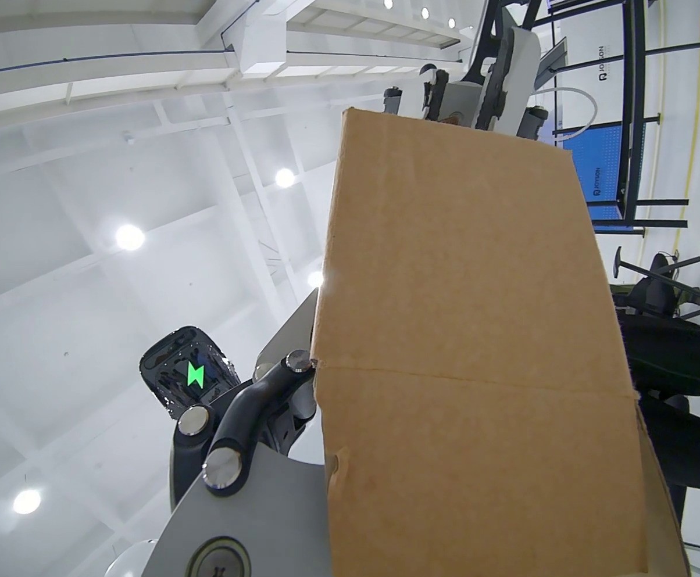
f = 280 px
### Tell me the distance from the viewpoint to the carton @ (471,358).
6.2 cm

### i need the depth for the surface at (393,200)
7.5 cm

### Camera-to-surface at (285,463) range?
6.1 cm

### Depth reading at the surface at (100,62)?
197.6 cm

